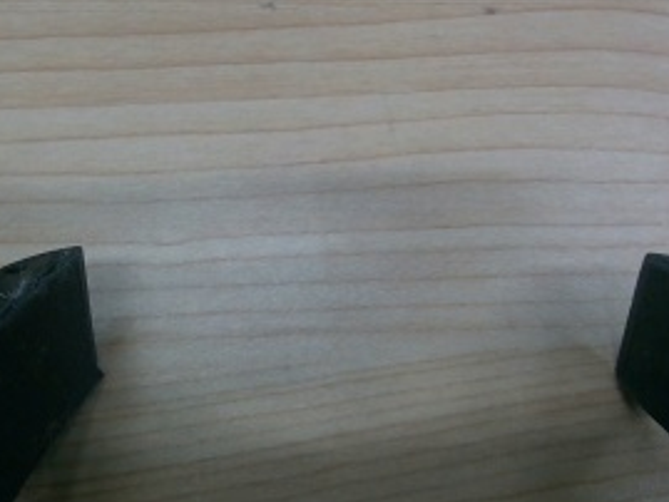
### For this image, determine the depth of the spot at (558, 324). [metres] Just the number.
0.10

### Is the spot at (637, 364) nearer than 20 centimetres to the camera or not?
yes

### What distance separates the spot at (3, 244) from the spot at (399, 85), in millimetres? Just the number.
90

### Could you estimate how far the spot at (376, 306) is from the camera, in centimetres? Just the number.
10

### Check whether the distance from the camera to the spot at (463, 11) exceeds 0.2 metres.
no

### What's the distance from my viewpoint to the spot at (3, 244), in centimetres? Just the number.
10

